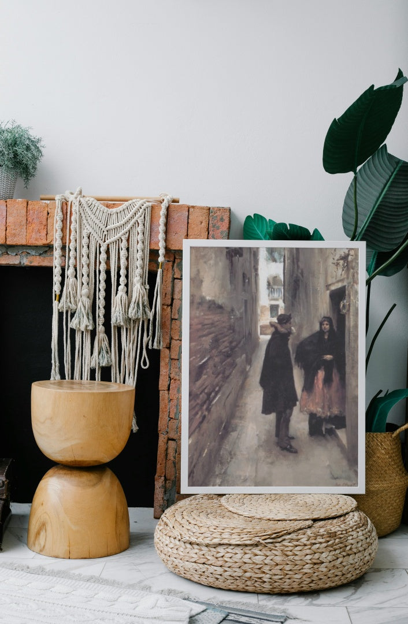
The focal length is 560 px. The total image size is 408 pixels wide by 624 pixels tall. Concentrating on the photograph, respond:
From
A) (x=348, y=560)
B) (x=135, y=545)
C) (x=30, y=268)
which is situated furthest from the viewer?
(x=30, y=268)

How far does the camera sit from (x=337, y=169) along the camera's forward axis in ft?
6.82

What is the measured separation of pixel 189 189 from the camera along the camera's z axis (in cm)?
241

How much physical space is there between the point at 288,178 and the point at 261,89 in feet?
1.31

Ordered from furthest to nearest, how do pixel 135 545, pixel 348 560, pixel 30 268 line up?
1. pixel 30 268
2. pixel 135 545
3. pixel 348 560

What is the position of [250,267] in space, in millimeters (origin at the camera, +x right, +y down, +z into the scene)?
(167, -161, 2006)

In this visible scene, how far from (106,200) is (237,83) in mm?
771

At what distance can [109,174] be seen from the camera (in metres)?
2.41

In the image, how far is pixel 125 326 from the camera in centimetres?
218

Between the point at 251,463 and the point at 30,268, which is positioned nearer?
the point at 251,463

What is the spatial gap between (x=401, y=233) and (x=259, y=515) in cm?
117

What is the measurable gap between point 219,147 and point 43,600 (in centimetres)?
181

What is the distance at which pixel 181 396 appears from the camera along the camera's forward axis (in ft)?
6.68

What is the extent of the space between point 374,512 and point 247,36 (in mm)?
2009

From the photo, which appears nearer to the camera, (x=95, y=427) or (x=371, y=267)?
(x=95, y=427)

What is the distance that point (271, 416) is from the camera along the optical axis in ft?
6.56

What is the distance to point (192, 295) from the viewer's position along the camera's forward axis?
6.60ft

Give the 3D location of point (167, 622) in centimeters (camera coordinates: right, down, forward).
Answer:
(-9, 77, 138)

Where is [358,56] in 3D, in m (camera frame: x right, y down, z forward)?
(0.67, -1.10, 2.41)

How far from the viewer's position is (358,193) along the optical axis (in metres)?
2.18

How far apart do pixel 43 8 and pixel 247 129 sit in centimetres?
103

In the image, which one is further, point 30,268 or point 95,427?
point 30,268

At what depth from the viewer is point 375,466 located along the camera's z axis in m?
2.08
